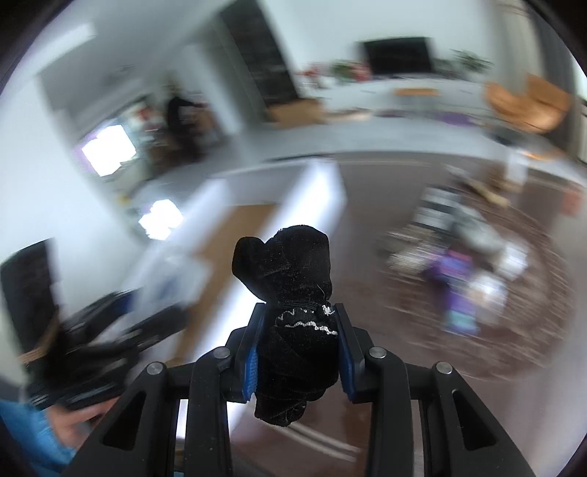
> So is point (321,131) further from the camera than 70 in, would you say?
yes
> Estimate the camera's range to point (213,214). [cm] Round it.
58 cm
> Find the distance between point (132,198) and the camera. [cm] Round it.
366 cm
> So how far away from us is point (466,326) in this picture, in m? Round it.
0.21 m
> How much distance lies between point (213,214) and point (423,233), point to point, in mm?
506 mm
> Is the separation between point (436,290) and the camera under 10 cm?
no
